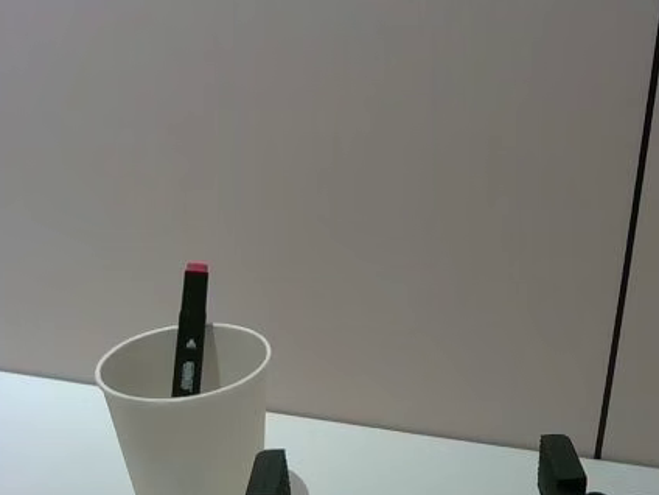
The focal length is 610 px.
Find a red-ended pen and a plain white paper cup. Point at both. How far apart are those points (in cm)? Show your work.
Red-ended pen: pixel (187, 379), depth ~ 34.5 cm
Plain white paper cup: pixel (190, 449), depth ~ 29.8 cm
Gap across the image ~ 3.2 cm
Depth gap = 34.5 - 29.8 = 4.7 cm
Distance = sqrt(gap across the image**2 + depth gap**2) = sqrt(3.2**2 + 4.7**2) = 5.7 cm
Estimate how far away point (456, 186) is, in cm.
39.0
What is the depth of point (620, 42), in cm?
33.8
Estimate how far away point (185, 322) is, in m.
0.350
